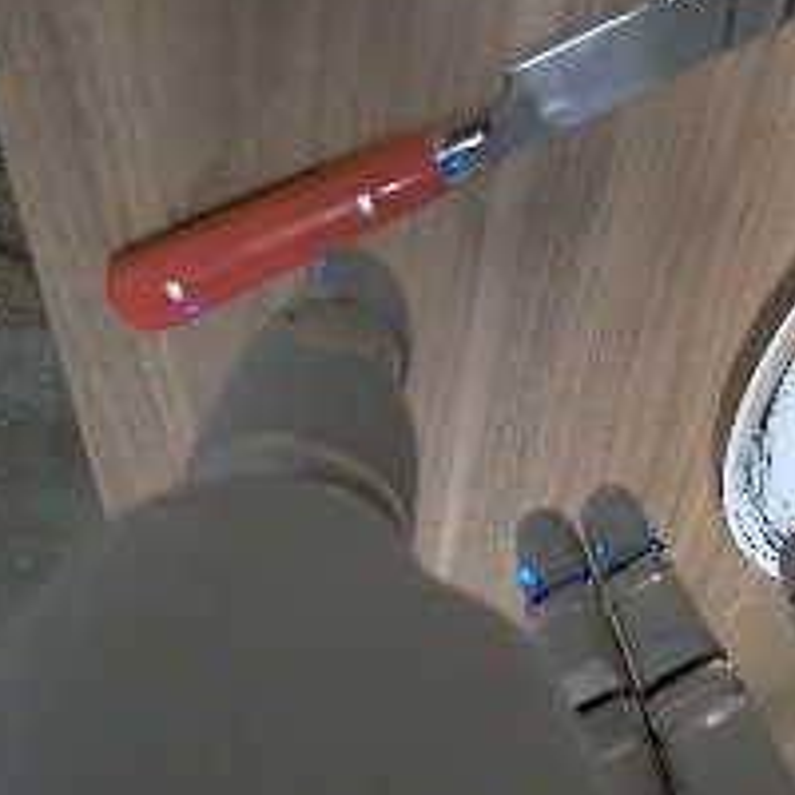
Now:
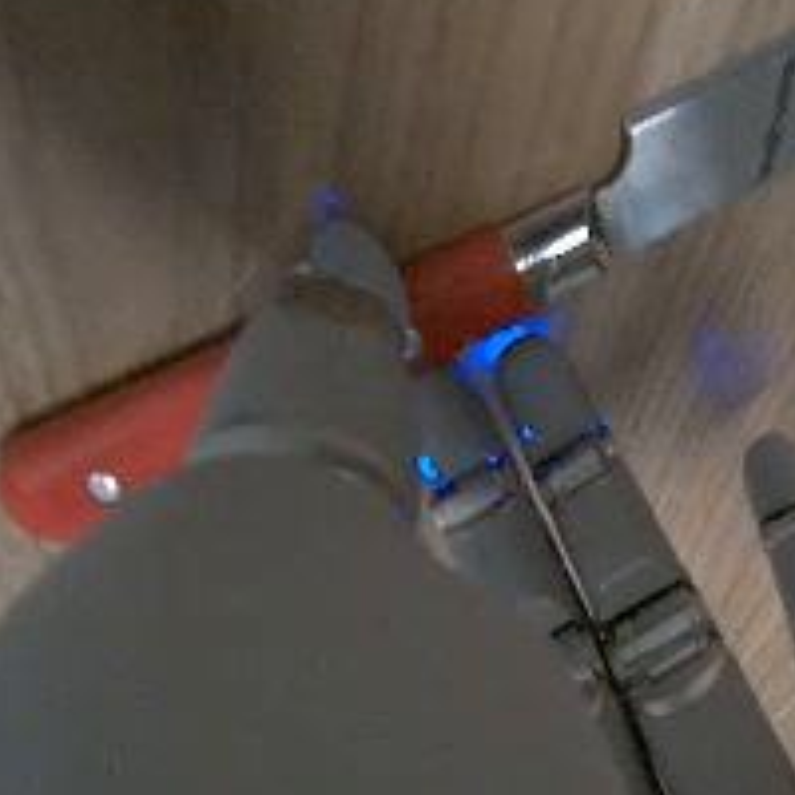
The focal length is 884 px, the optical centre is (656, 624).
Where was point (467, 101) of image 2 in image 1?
[399, 8]
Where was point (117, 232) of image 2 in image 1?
[184, 85]
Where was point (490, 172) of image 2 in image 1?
[419, 59]
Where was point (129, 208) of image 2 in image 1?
[192, 69]
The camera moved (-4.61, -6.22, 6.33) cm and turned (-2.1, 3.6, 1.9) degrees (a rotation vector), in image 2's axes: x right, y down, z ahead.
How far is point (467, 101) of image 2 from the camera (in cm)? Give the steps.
Same point in image 1: (399, 8)
Lens distortion: small, but non-square pixels can throw off triangulation
Depth ≈ 11.9 cm
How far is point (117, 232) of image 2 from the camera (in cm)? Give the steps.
Same point in image 1: (184, 85)
Lens distortion: small, but non-square pixels can throw off triangulation
Depth ≈ 11.6 cm
